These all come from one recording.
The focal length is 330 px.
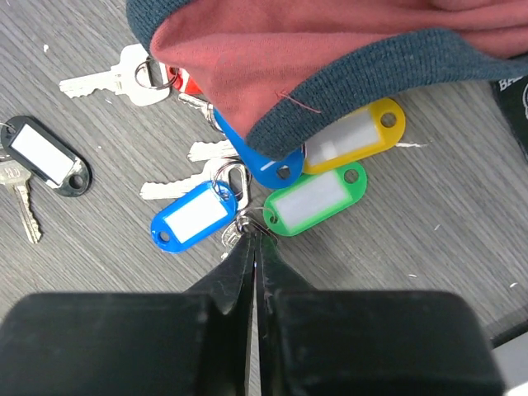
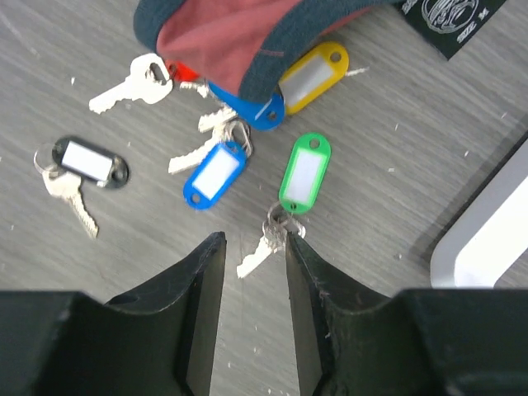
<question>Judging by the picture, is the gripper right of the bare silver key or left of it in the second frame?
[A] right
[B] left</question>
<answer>[A] right</answer>
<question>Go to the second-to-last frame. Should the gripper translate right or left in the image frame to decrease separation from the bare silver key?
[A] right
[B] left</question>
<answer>[B] left</answer>
